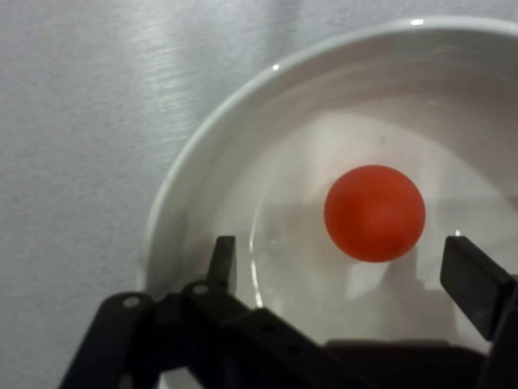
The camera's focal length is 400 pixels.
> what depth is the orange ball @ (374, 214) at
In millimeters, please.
158
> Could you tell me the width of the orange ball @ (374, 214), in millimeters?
41
